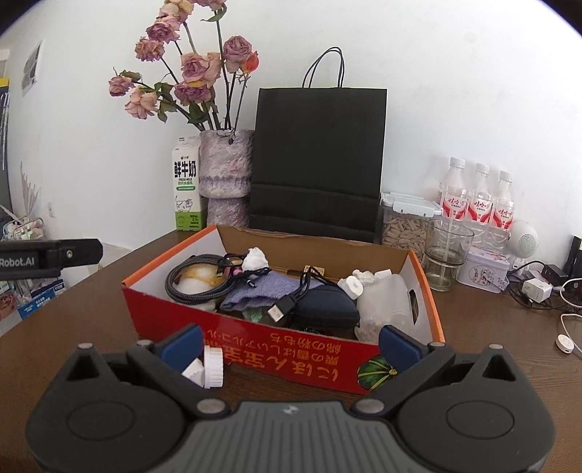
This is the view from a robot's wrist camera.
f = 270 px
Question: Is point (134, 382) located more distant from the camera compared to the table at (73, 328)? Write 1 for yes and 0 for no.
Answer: 0

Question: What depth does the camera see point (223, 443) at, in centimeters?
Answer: 4.2 cm

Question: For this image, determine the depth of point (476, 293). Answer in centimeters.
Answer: 40.8 cm

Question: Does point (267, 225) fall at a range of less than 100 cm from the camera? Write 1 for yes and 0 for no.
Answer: 1

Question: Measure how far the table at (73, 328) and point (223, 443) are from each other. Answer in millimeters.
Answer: 378 mm

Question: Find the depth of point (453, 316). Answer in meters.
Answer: 0.351 m

